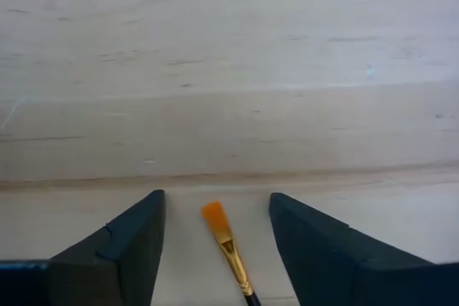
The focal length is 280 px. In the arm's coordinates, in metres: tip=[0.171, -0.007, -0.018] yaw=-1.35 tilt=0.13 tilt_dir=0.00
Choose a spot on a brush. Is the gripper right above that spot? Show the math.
Brush: pixel (212, 212)
Spot straight below the gripper: (219, 203)
Offset right in the image ≈ -0.004 m
Offset up in the image ≈ 0.002 m
Image right, in the arm's axes = (cos(yaw), sin(yaw)) = (cos(-1.35), sin(-1.35)) = (0.219, -0.976)
Image up, in the arm's axes = (-sin(yaw), cos(yaw)) = (0.976, 0.219)
Move = offset right × image right + offset up × image up = -0.004 × (0.219, -0.976) + 0.002 × (0.976, 0.219) = (0.001, 0.004) m
Target = tip + move = (0.171, -0.007) + (0.001, 0.004) = (0.172, -0.003) m
Length of the move = √(0.001² + 0.004²) = 0.004 m
Lined up (within 0.02 m)? 0.004 < 0.02, so yes
